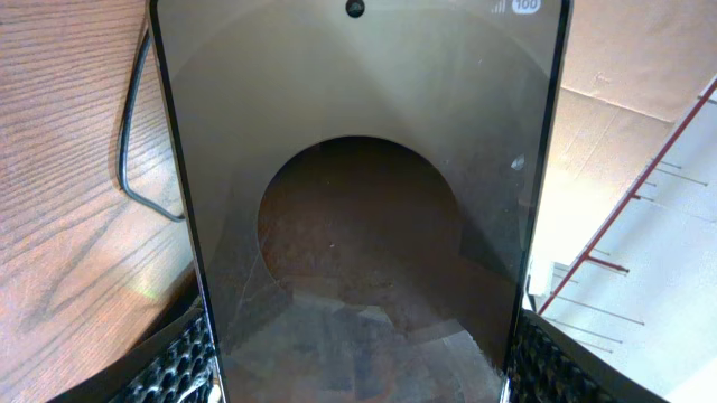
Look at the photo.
* **gripper tip distance to the phone @ 359,225 (metres):** 0.033
